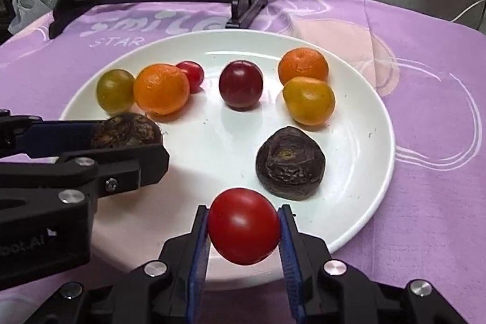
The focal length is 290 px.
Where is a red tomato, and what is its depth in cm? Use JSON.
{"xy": [243, 221], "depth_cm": 10.1}
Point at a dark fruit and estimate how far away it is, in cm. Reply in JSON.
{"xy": [290, 163], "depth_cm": 17.3}
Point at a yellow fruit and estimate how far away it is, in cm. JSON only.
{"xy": [310, 100], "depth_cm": 20.7}
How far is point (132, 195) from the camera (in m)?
0.183
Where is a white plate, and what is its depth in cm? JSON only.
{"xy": [212, 142], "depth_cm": 21.8}
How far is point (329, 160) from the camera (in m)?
0.202
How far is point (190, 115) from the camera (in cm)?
23.9
